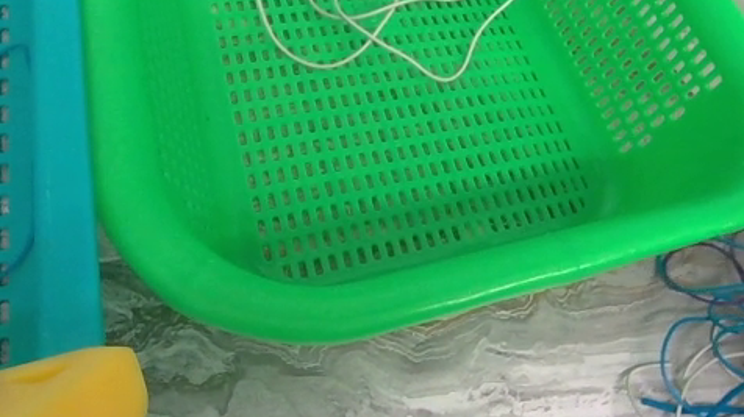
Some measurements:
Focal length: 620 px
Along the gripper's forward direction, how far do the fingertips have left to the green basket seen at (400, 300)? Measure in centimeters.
around 7 centimeters
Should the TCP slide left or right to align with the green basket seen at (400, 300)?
left
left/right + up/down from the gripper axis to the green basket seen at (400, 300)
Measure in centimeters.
1 centimeter to the left, 4 centimeters down
